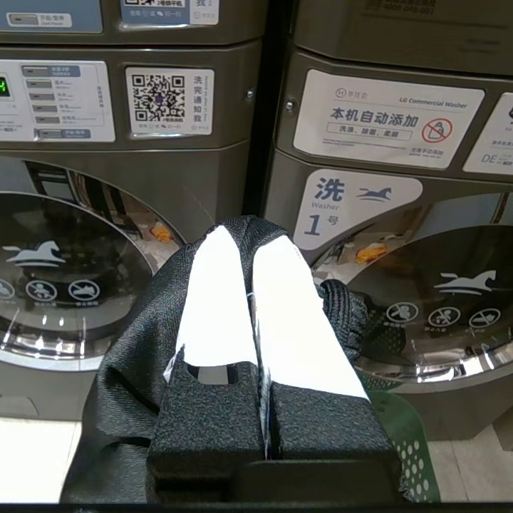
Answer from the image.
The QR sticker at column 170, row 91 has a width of 10 centimeters.
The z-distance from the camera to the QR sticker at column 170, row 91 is 54 centimeters.
